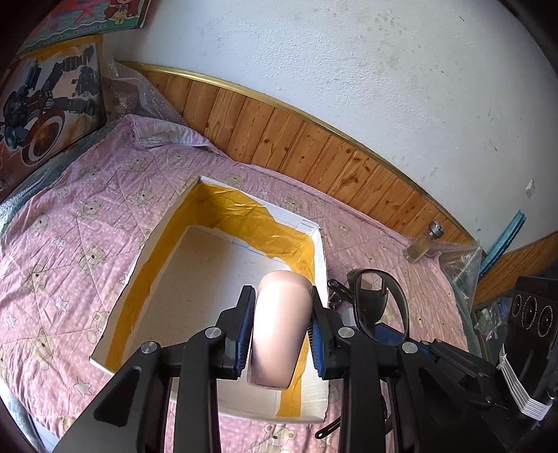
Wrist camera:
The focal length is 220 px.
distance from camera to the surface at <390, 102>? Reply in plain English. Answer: From the viewpoint of this photo, the surface at <390, 102> is 483 mm away.
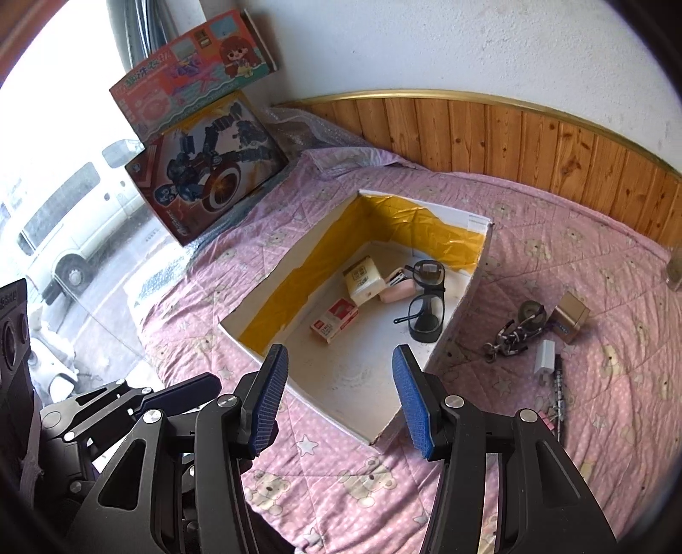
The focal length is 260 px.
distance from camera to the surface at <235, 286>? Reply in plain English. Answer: From the viewpoint of this photo, the surface at <235, 286> is 517 mm away.
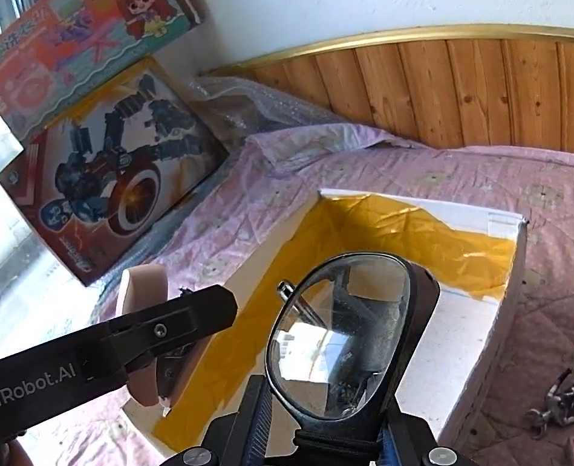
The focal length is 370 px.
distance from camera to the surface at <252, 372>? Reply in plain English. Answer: From the viewpoint of this photo, the surface at <252, 372> is 370 mm away.
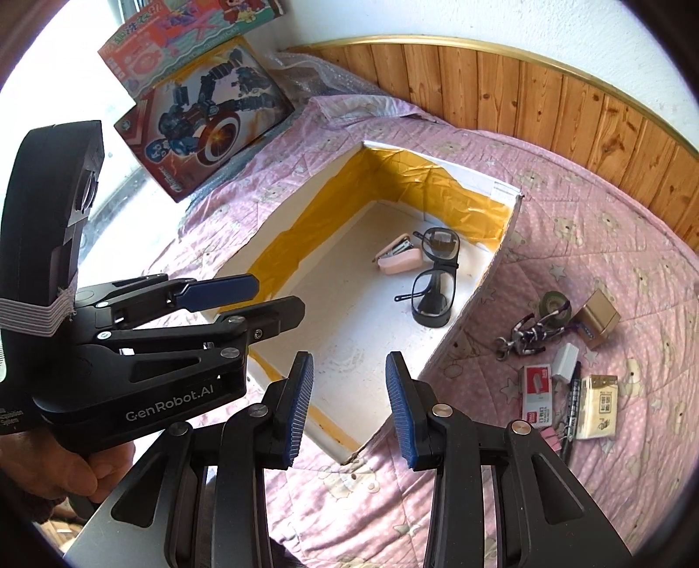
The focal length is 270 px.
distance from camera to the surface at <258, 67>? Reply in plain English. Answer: From the viewpoint of this photo, the surface at <258, 67> is 544 mm away.
